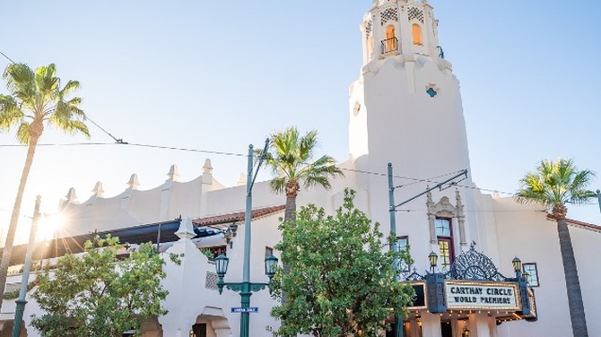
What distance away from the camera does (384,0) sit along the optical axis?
36.2 meters

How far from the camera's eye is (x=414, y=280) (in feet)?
78.4

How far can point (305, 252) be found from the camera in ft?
58.0

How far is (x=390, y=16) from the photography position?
115ft

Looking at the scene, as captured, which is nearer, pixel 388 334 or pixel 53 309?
pixel 53 309

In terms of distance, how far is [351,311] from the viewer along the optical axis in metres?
17.4

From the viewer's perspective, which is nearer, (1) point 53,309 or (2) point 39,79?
(1) point 53,309

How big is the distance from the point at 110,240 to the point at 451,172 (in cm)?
1895

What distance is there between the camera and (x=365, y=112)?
32.3 m

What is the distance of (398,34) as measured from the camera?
34.3 metres

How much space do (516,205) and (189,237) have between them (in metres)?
19.1

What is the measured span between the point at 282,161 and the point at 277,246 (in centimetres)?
701

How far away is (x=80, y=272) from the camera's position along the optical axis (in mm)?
19124

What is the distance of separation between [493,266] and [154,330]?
53.2 ft

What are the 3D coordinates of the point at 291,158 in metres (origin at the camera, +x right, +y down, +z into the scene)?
(-0.44, -0.48, 24.61)

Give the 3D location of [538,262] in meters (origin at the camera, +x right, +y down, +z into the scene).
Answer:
(13.20, 5.20, 29.66)

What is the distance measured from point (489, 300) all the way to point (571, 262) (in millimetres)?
6294

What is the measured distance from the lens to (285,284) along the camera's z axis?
56.4ft

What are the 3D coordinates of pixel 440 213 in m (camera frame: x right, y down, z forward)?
(7.60, 2.46, 28.88)

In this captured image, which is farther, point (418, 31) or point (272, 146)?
point (418, 31)

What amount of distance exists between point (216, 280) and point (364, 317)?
29.6ft

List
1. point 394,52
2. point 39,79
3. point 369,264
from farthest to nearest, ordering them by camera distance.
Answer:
point 394,52 > point 39,79 > point 369,264

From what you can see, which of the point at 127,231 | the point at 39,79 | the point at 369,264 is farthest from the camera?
the point at 127,231
